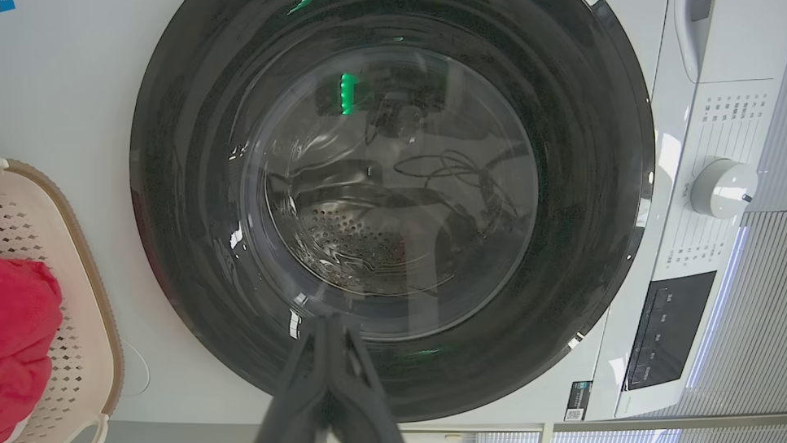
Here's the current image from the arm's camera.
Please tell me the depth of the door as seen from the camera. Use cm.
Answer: 39.7 centimetres
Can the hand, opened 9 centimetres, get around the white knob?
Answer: yep
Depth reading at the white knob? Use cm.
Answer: 31.6 centimetres
